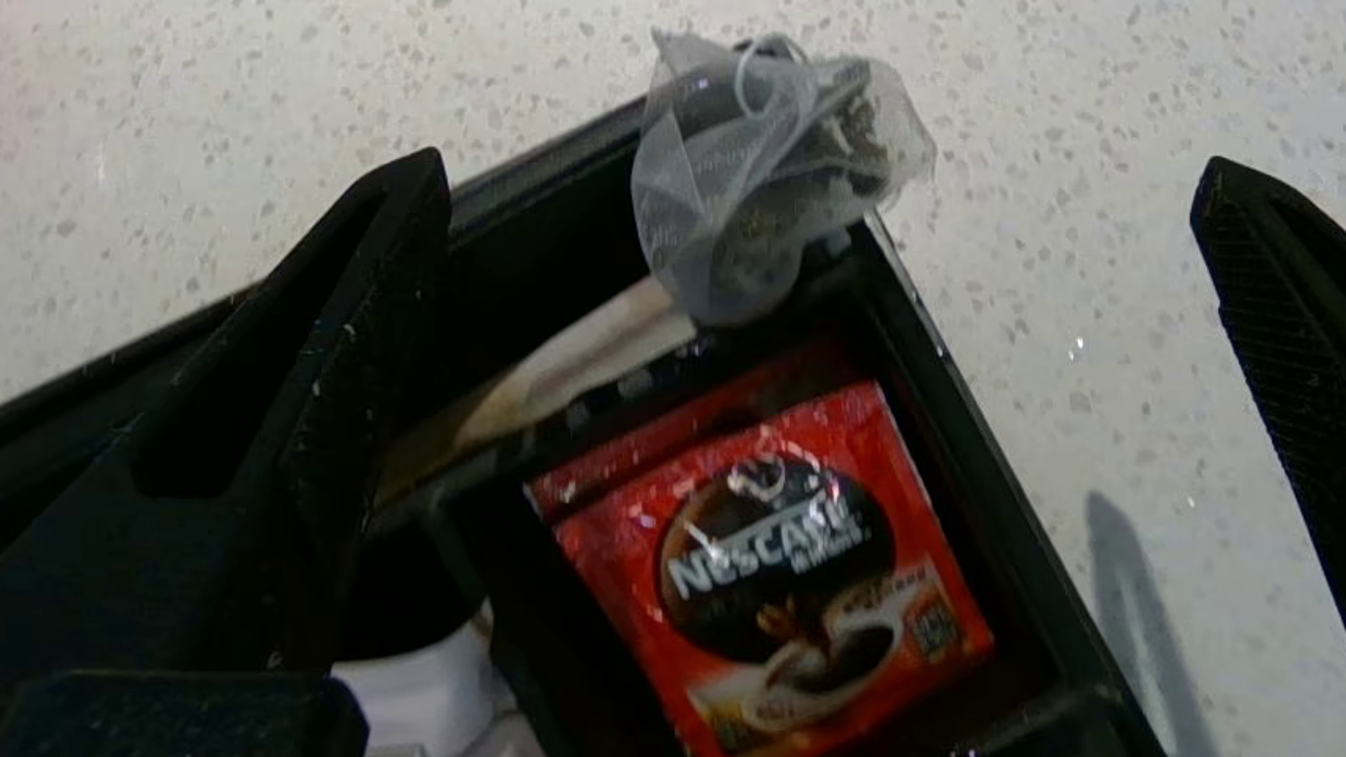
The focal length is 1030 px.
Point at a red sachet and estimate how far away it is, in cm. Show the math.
Pixel: (762, 559)
Edge pixels: (706, 441), (864, 733)
Span in pixels = √((864 − 706)² + (733 − 441)²) = 332 px
True span ≈ 5.8 cm
Depth = focal length × true span / span in pixels = 1030 × 5.8 / 332 = 18.0 cm
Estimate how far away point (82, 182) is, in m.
0.272
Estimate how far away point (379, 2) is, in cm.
27.9
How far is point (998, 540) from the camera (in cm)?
17.6
